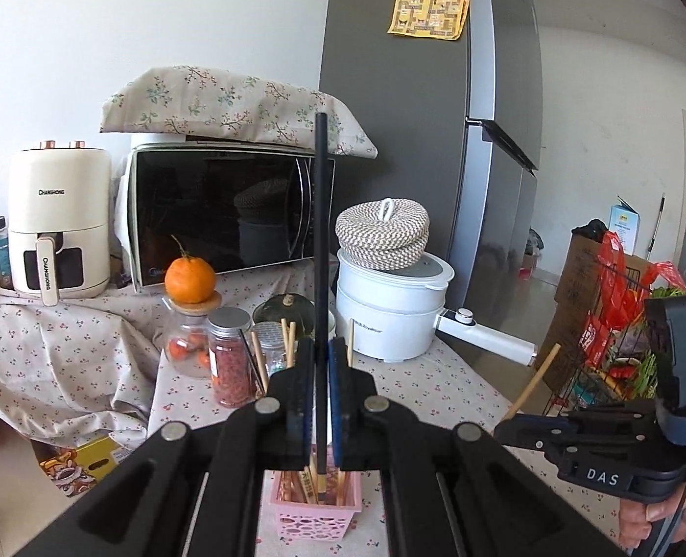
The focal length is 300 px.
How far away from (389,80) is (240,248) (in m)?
0.611

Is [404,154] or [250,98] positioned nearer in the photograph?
[250,98]

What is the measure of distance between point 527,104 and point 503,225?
0.466m

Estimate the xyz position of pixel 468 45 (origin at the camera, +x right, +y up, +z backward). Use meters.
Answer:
(0.321, 0.561, -0.523)

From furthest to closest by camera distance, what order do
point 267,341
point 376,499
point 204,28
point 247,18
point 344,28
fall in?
point 344,28 > point 247,18 > point 204,28 > point 267,341 > point 376,499

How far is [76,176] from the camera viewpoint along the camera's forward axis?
342 millimetres

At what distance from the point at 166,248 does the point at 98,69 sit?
555mm

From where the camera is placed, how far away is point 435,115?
2.114 feet

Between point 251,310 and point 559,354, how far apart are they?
1.126 m

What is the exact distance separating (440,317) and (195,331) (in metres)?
0.429

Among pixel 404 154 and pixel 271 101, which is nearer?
pixel 271 101

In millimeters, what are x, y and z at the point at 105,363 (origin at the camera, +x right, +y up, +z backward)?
(-444, -167, -422)

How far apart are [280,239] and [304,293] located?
19.1cm

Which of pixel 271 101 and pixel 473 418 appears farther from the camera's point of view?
pixel 271 101

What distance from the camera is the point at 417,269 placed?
55.8 centimetres

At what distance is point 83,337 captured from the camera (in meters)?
0.373

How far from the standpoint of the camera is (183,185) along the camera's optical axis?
44.8cm

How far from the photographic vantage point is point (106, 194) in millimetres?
434

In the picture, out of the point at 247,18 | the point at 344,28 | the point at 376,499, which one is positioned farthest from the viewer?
the point at 344,28

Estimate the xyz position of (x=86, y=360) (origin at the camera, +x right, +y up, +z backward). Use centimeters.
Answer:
(-46.2, -15.6, -38.5)

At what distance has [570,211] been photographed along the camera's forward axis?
207.9cm

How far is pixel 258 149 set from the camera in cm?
53.0

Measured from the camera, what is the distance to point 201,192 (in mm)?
478
